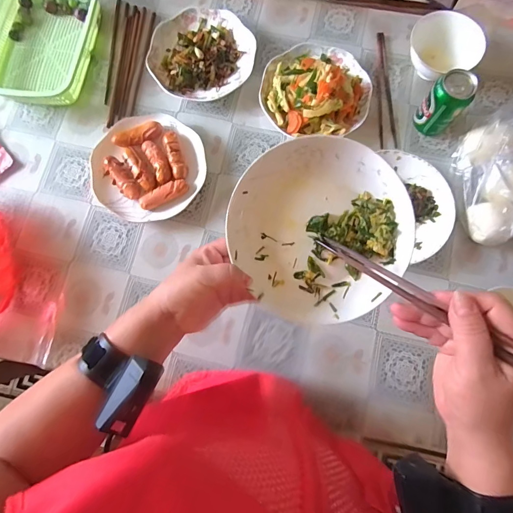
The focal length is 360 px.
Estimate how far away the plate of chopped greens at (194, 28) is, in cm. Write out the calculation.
Endpoints: (146, 55), (255, 54)
True size ~ 21.2 cm
Size in the image = sqrt((255 - 146)**2 + (55 - 54)**2) = 109 px
Depth = focal length * true size / size in the image = 360 * 21.2 / 109 = 70.0 cm
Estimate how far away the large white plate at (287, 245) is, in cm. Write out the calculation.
Endpoints: (224, 230), (415, 230)
True size ~ 21.2 cm
Size in the image = 415 - 224 = 191 px
Depth = focal length * true size / size in the image = 360 * 21.2 / 191 = 40.0 cm
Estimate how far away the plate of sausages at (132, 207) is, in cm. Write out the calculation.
Endpoints: (90, 168), (207, 168)
True size ~ 21.0 cm
Size in the image = 207 - 90 = 117 px
Depth = focal length * true size / size in the image = 360 * 21.0 / 117 = 64.6 cm
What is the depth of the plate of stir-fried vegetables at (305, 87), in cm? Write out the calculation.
Endpoints: (259, 90), (372, 89)
True size ~ 20.9 cm
Size in the image = sqrt((372 - 259)**2 + (90 - 89)**2) = 113 px
Depth = focal length * true size / size in the image = 360 * 20.9 / 113 = 66.6 cm
